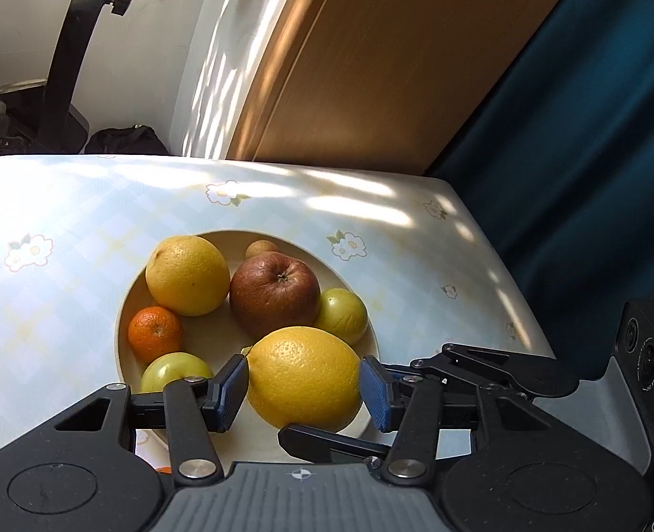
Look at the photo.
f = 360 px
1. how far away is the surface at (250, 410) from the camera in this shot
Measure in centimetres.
23.0
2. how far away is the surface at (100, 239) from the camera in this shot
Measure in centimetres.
25.3
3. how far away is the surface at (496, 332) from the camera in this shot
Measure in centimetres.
41.0
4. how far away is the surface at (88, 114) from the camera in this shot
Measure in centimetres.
77.6
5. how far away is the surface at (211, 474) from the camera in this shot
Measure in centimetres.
5.7
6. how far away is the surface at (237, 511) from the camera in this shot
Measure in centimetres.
4.7
